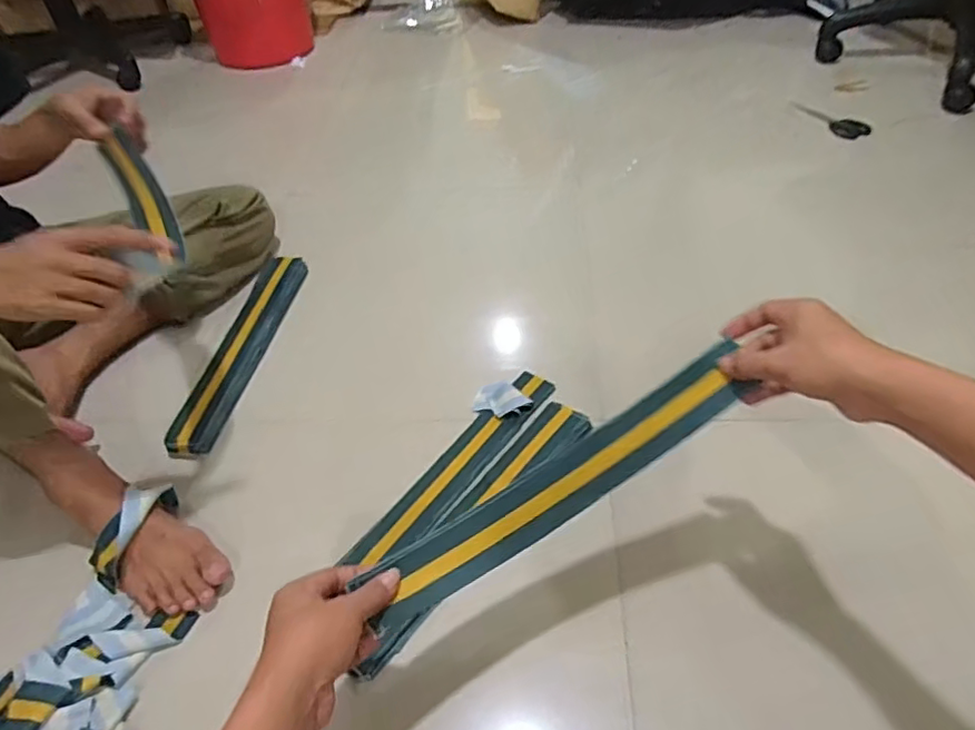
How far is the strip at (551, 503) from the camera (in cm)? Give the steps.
Edges: (372, 624), (746, 382)
Real size ≈ 40.0 cm
Apparent size = sqrt((746 - 372)^2 + (624 - 382)^2) = 445 px
Focal length ≈ 620 px
Distance from the camera = focal length * real size / apparent size = 620 * 40.0 / 445 = 55.7 cm
